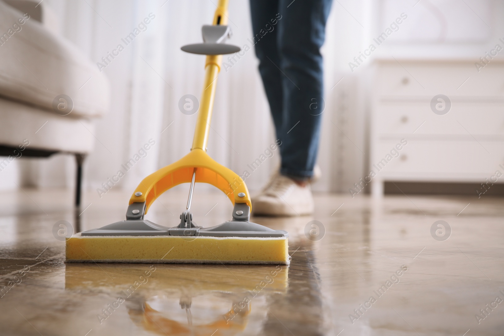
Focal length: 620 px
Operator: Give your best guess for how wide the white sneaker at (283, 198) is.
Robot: 0.088 metres
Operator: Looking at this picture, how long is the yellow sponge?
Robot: 0.267 metres
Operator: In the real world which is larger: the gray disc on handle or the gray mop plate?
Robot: The gray mop plate
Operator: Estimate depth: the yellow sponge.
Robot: 0.753 metres
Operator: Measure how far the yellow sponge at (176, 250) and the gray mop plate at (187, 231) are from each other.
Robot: 0.026 metres
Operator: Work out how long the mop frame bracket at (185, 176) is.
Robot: 0.142 metres
